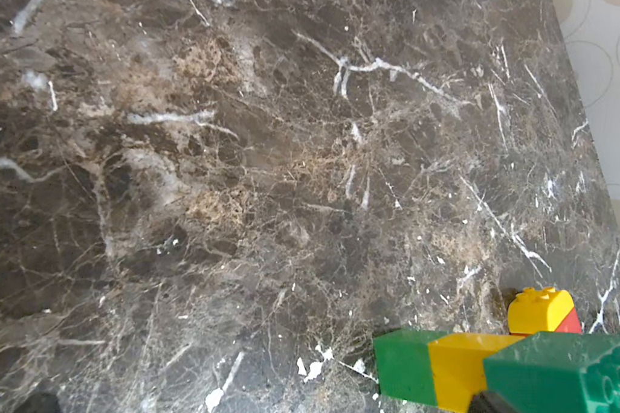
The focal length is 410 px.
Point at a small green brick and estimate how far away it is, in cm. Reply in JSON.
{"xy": [401, 348], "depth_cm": 23.7}
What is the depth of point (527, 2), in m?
0.55
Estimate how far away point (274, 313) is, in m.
0.22
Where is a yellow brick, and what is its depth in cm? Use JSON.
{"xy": [538, 310], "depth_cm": 33.9}
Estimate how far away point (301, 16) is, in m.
0.28
